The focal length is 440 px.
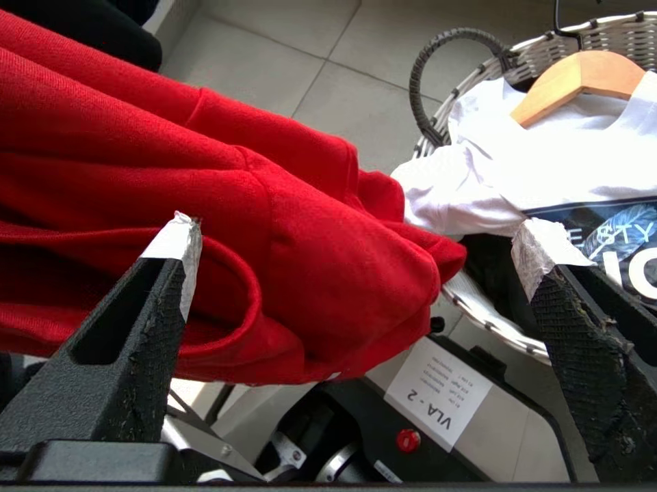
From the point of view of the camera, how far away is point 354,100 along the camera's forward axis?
1.011 meters

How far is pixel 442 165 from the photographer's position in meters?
0.503

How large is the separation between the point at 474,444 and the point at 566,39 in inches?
18.29

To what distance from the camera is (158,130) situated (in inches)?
5.45

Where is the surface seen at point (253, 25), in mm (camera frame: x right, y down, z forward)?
(-212, -627, 1251)

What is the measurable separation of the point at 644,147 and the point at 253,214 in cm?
41.4

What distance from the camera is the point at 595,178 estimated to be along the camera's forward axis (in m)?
0.412

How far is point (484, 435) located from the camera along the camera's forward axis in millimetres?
500

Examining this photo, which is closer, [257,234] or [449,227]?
[257,234]

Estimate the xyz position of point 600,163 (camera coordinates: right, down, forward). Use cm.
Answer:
(26.0, -7.9, 41.9)

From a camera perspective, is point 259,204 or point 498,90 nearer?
point 259,204

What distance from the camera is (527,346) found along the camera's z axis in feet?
1.361

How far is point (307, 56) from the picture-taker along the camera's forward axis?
111.5 cm

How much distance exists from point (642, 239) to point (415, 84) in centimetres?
27.8

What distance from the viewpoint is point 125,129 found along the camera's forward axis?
13.2 centimetres

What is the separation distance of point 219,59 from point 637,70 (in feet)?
3.710

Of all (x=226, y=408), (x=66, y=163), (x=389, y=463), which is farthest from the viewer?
(x=226, y=408)
